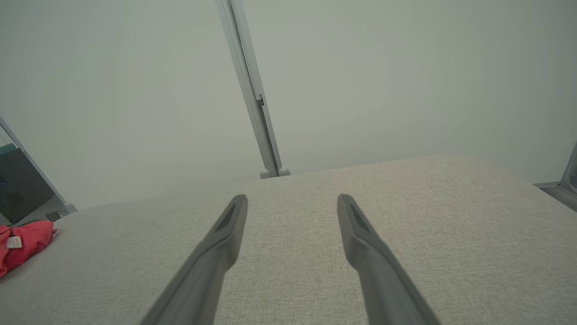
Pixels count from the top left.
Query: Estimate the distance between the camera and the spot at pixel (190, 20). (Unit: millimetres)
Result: 630 millimeters
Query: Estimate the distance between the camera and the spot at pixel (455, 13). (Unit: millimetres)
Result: 545 millimeters
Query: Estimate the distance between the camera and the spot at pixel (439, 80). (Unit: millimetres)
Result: 630 millimeters
